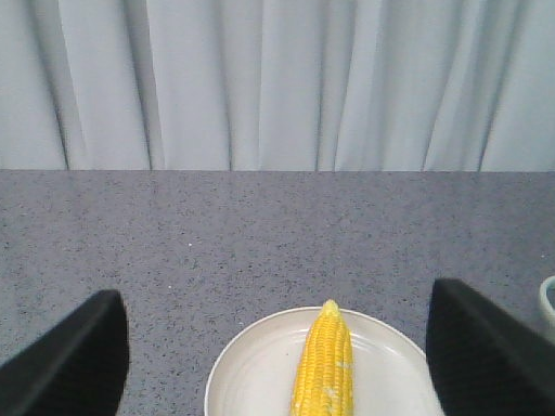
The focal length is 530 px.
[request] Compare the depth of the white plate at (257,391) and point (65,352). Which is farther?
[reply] The white plate at (257,391), by depth.
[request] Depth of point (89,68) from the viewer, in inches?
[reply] Estimated at 27.8 inches.
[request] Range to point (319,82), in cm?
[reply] The depth is 73.1 centimeters.
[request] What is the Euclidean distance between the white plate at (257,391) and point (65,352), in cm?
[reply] Looks like 39.6 centimeters.
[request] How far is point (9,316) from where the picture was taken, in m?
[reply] Roughly 0.553 meters from the viewpoint.
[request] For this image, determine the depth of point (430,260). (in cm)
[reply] Looks like 62.5 centimeters.
